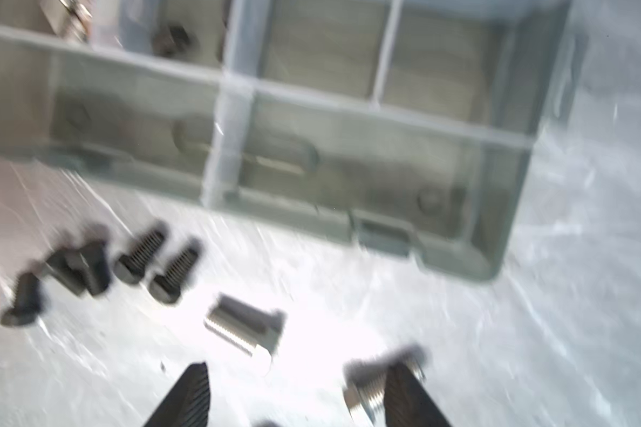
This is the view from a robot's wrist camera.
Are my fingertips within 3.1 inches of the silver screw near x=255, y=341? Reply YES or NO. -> NO
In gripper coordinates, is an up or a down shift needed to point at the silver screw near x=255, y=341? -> In the end effector's frame, pointing straight at the silver screw near x=255, y=341 requires the gripper to move down.
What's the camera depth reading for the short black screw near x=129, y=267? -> I'd say 9.4 inches.
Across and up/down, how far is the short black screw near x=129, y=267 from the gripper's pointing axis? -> It's 4.2 inches left and 2.7 inches down in the gripper's frame.
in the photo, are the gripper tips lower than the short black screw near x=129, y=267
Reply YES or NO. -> YES.
